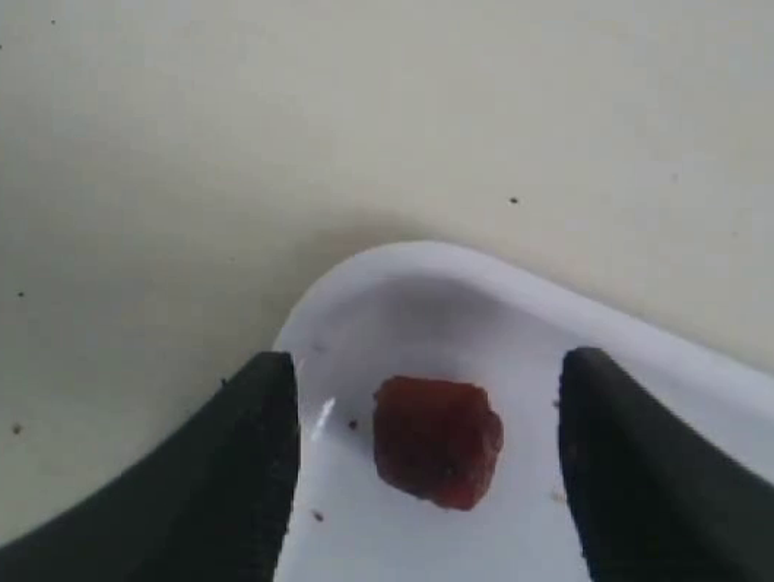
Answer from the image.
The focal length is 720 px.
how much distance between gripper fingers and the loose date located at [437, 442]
1.1 centimetres
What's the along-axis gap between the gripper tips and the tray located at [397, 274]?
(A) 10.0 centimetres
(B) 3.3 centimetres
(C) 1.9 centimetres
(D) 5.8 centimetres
B
